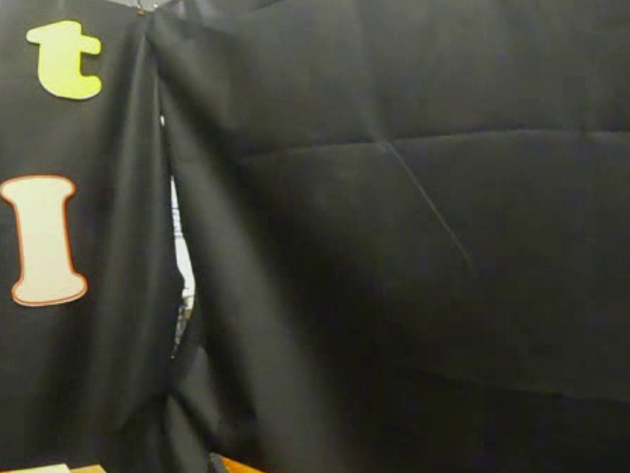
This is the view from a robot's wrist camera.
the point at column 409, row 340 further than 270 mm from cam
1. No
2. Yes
2. Yes
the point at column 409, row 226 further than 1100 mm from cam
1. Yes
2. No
2. No
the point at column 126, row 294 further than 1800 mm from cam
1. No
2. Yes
1. No
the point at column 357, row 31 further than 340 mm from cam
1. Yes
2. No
1. Yes
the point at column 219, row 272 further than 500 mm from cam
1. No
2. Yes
2. Yes
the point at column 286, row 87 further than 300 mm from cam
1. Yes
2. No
1. Yes
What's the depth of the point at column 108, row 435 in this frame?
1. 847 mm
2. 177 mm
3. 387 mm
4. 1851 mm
1. 847 mm
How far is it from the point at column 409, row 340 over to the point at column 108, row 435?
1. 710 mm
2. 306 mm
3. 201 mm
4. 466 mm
1. 710 mm
